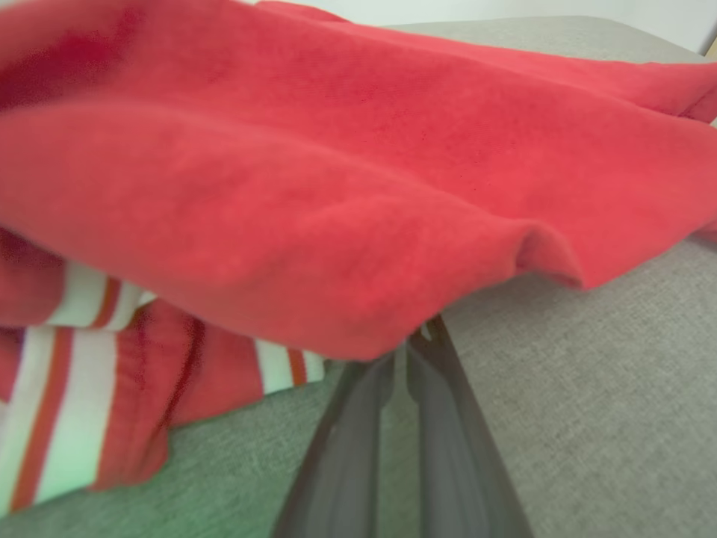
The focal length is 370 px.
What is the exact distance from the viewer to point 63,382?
0.261 ft

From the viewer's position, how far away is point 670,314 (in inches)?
4.69

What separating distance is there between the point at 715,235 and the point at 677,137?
0.150 ft

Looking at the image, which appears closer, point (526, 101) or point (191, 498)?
point (191, 498)

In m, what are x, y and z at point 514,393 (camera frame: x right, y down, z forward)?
(0.045, 0.036, 0.098)

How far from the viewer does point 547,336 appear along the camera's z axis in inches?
4.30

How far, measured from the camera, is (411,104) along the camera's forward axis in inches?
4.58

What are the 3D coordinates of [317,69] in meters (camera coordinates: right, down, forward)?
(-0.012, -0.061, 0.113)

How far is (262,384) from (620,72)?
0.661 ft

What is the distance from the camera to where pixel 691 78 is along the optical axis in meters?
0.152

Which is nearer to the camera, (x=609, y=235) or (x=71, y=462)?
(x=71, y=462)

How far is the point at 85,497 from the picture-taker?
0.077 m

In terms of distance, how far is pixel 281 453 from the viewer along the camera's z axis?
0.085m

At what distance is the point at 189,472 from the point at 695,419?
14.4 cm

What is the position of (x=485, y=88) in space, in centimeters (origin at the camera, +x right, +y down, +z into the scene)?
(4.3, -6.1, 11.9)

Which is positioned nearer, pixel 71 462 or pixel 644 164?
pixel 71 462

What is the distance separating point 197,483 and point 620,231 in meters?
0.140

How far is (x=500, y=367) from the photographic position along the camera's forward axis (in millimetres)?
102

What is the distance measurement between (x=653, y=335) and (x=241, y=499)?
13.6 centimetres

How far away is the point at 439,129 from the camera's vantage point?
117 mm
